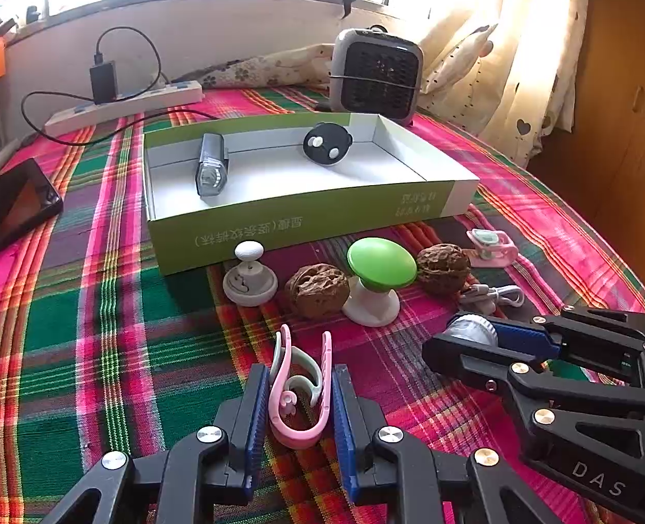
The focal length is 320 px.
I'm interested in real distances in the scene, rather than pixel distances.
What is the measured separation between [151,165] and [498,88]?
83.4 centimetres

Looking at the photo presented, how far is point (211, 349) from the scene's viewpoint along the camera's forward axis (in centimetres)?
13.0

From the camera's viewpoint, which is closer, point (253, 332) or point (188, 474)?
point (188, 474)

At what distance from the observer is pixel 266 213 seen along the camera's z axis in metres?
0.16

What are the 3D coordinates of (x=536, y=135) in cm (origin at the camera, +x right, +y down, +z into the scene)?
(66.6, -40.8, 76.5)

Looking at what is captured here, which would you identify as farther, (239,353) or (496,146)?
(496,146)

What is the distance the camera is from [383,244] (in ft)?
0.50

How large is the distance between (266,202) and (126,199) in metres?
0.13

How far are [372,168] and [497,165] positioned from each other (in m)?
0.24

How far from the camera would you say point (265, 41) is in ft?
1.64

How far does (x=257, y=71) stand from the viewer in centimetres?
48.7

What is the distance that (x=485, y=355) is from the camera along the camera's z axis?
0.371 feet

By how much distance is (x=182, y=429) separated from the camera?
0.331 feet

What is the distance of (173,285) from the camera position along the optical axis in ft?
0.50

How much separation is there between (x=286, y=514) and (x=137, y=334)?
0.10 metres

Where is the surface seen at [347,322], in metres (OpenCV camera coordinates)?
(0.012, 0.029, 0.152)

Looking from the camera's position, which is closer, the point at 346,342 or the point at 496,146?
the point at 346,342

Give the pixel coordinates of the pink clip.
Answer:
(298, 402)
